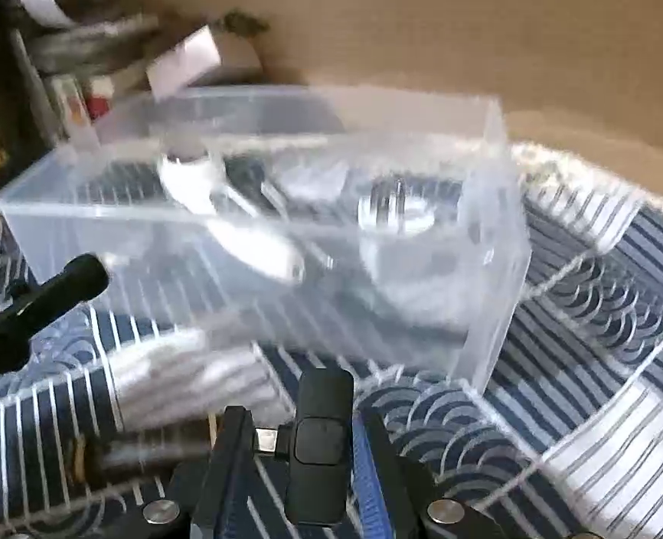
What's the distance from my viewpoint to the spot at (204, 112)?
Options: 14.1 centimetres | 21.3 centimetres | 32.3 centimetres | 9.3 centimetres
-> 32.3 centimetres
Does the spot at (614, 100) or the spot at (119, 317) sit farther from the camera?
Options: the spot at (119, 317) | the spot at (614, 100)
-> the spot at (614, 100)
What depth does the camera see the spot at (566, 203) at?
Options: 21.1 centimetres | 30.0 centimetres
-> 30.0 centimetres
